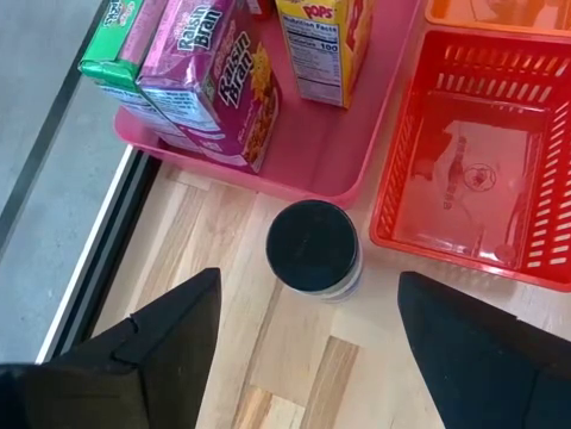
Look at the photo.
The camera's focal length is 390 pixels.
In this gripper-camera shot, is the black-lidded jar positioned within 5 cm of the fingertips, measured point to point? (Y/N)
N

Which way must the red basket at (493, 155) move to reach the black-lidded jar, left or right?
left

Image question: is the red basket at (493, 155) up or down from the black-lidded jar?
up

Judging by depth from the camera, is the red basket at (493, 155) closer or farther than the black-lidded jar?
farther

